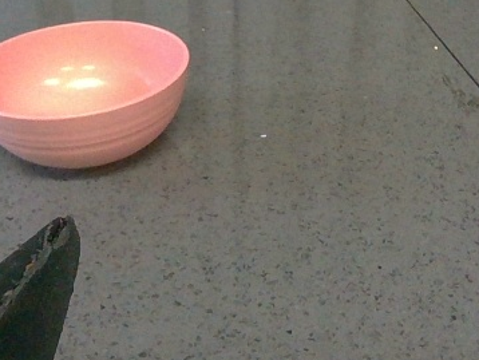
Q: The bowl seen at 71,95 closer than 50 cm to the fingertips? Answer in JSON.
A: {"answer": true}
